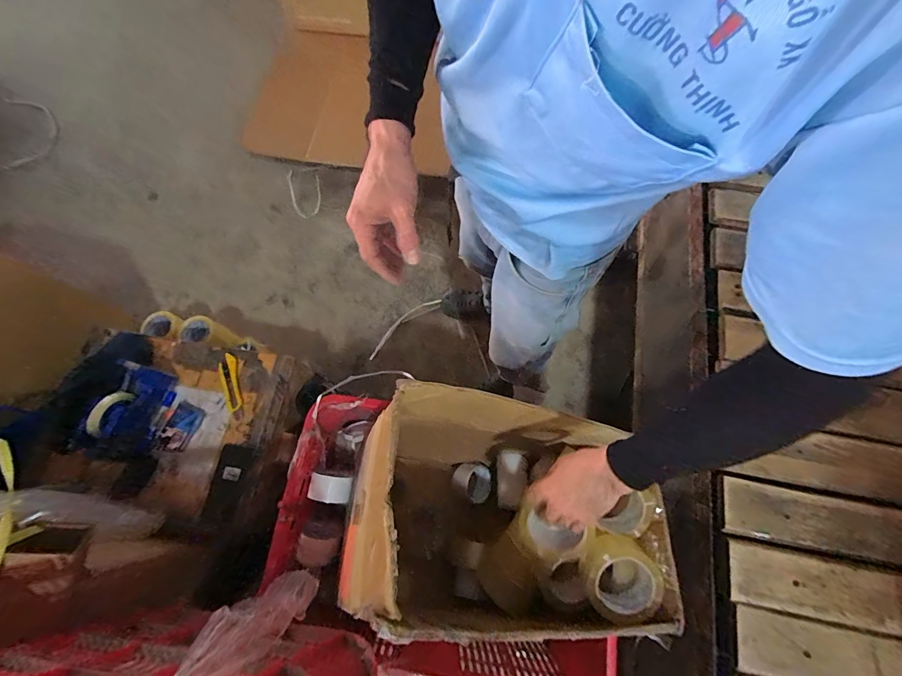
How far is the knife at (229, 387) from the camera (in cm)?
91.7
